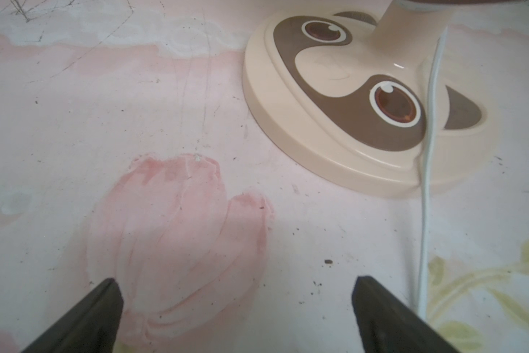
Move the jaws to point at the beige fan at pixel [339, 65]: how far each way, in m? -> Getting the TCP in line with the beige fan at pixel [339, 65] takes 0.084 m right and 0.057 m up.
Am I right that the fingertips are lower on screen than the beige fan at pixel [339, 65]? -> Yes.
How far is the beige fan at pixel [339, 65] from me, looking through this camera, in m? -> From the lens, the beige fan at pixel [339, 65] is about 0.201 m away.
